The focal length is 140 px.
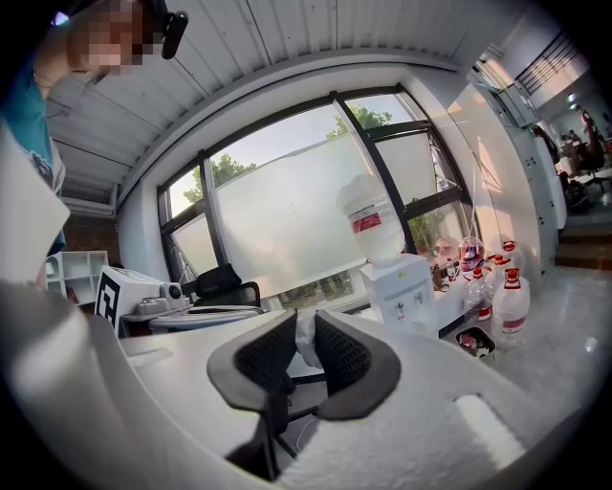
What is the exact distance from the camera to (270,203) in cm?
131.7

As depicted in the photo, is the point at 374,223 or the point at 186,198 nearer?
the point at 374,223

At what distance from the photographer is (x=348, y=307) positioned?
3.984 ft

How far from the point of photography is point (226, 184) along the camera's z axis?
1378 mm

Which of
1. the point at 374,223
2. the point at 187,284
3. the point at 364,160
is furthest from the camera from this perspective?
the point at 187,284

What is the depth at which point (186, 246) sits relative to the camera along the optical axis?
150.4 centimetres

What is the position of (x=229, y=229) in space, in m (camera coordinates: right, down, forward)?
(-0.793, -0.131, 1.373)

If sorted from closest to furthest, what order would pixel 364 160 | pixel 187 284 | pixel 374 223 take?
pixel 374 223 < pixel 364 160 < pixel 187 284

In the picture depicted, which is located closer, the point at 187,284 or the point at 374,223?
the point at 374,223

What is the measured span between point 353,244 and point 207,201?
59.35 inches

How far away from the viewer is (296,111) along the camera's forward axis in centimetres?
125.6

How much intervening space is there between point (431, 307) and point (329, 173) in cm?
125.8

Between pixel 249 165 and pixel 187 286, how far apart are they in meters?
1.586

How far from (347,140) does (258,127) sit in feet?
3.160

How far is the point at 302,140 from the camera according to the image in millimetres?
1277

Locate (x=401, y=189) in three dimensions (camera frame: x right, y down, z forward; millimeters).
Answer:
(937, -526, 1238)

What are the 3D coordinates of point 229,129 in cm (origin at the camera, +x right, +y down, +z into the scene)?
(-85.2, -123.6, 123.9)

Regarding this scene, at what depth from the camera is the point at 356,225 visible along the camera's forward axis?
0.701 m

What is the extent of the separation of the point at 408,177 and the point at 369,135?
0.582 metres

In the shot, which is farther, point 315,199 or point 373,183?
point 315,199

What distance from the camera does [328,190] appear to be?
4.107ft

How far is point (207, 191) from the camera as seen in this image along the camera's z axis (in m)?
1.315

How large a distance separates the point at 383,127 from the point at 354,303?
172.8cm
